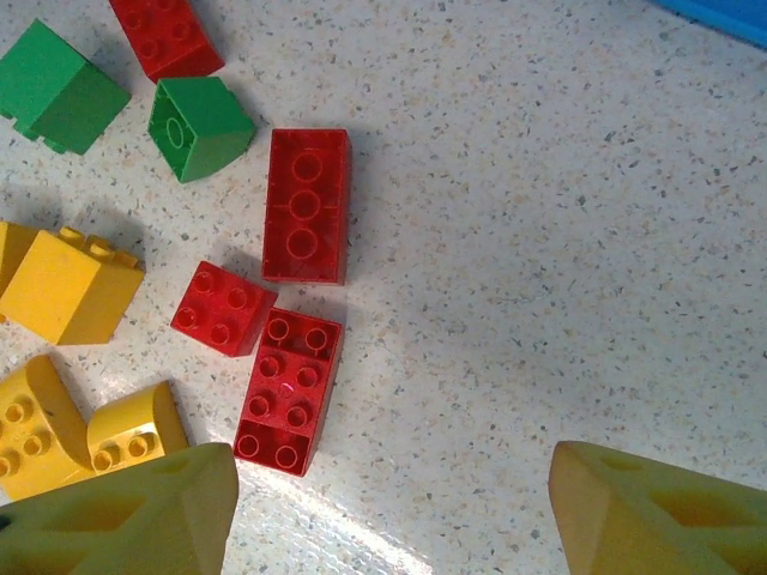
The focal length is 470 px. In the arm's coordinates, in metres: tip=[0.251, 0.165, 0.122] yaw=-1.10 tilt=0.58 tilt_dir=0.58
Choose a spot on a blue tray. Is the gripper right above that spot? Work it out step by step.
Blue tray: at (741, 18)
Going straight down, the gripper lands at: (409, 401)
Error right in the image ≈ 0.131 m
Error up in the image ≈ 0.149 m
Image right, in the arm's axes = (cos(yaw), sin(yaw)) = (cos(-1.10), sin(-1.10)) = (0.454, -0.891)
Image up, in the arm's axes = (-sin(yaw), cos(yaw)) = (0.891, 0.454)
Move = error right * image right + error up * image up = 0.131 * (0.454, -0.891) + 0.149 * (0.891, 0.454) = (0.192, -0.049) m
Goal = tip + move = (0.251, 0.165) + (0.192, -0.049) = (0.443, 0.116) m
Distance to move = sqrt(0.192^2 + (-0.049)^2) = 0.198 m
Lined up (within 0.02 m)? 0.198 >= 0.02, so no
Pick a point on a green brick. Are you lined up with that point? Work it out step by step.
Green brick: at (62, 101)
Going straight down, the gripper lands at: (409, 401)
Error right in the image ≈ -0.146 m
Error up in the image ≈ 0.129 m
Image right, in the arm's axes = (cos(yaw), sin(yaw)) = (cos(-1.10), sin(-1.10)) = (0.454, -0.891)
Image up, in the arm's axes = (-sin(yaw), cos(yaw)) = (0.891, 0.454)
Move = error right * image right + error up * image up = -0.146 * (0.454, -0.891) + 0.129 * (0.891, 0.454) = (0.049, 0.189) m
Goal = tip + move = (0.251, 0.165) + (0.049, 0.189) = (0.300, 0.354) m
Distance to move = sqrt(0.049^2 + 0.189^2) = 0.195 m
Lined up (within 0.02 m)? 0.195 >= 0.02, so no
